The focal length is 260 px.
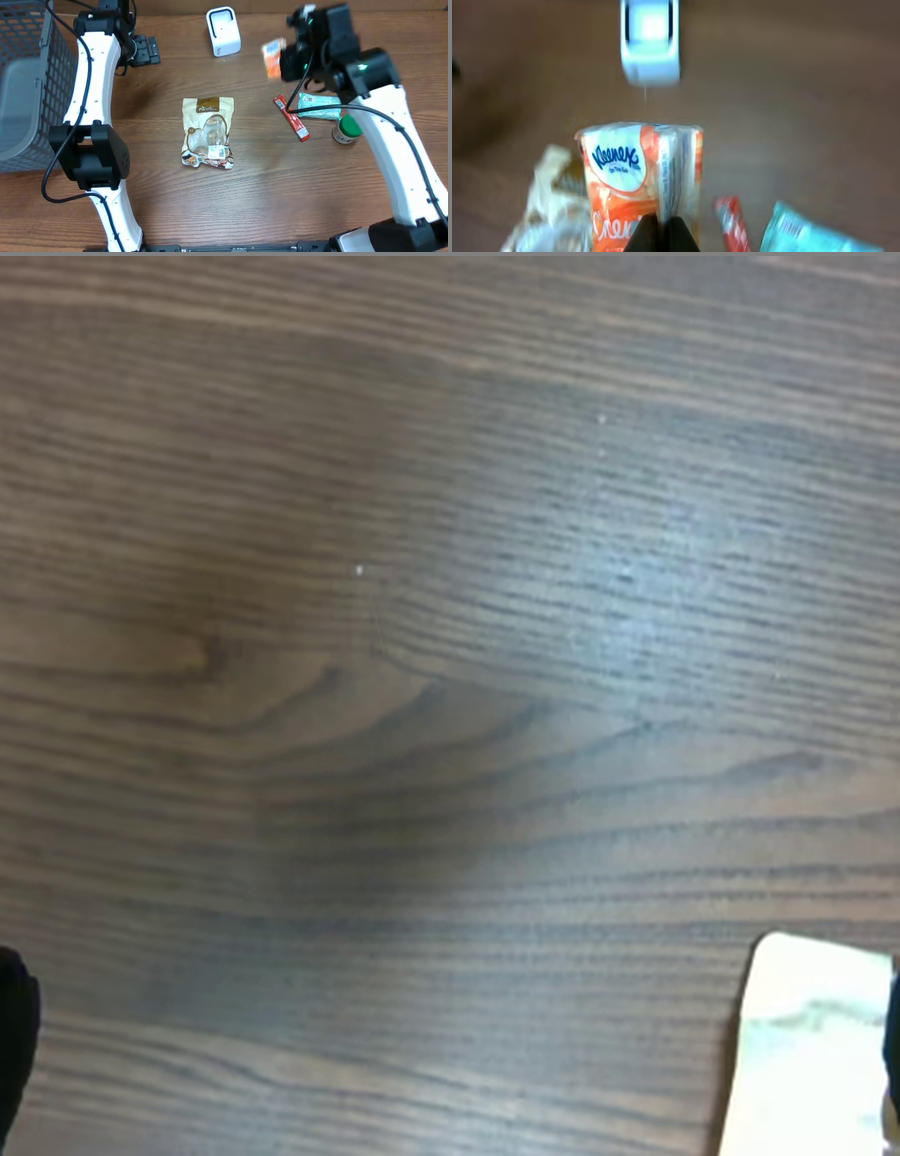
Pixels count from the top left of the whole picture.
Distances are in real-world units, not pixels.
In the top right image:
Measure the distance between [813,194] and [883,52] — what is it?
24.9 centimetres

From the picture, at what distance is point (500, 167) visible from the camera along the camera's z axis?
1.403 ft

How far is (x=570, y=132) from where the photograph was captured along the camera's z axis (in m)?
0.433

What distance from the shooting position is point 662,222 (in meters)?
0.088

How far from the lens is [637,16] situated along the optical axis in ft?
1.290

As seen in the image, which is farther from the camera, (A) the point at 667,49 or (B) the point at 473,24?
(B) the point at 473,24

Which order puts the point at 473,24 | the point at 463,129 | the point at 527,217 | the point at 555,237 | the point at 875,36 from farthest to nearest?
1. the point at 473,24
2. the point at 463,129
3. the point at 875,36
4. the point at 527,217
5. the point at 555,237

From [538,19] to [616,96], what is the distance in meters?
0.251

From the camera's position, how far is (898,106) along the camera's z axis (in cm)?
38.8

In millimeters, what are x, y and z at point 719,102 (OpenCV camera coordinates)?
(69, -36, 420)

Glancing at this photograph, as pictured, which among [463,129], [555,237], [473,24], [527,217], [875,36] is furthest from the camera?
[473,24]

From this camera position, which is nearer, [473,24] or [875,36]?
[875,36]

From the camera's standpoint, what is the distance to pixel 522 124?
1.470 feet

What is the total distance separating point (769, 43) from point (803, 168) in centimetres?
20.7

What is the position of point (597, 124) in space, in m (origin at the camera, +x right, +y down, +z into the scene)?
(-0.130, -0.003, 0.431)

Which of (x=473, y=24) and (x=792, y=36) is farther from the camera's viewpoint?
(x=473, y=24)

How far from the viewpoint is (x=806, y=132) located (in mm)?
391

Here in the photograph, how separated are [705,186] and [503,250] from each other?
30.8cm

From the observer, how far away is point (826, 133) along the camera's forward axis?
0.387m

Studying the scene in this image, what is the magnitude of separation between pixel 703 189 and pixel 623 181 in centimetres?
30.1

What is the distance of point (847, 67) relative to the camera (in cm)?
41.5

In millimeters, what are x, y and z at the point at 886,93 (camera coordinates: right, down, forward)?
(308, -48, 395)
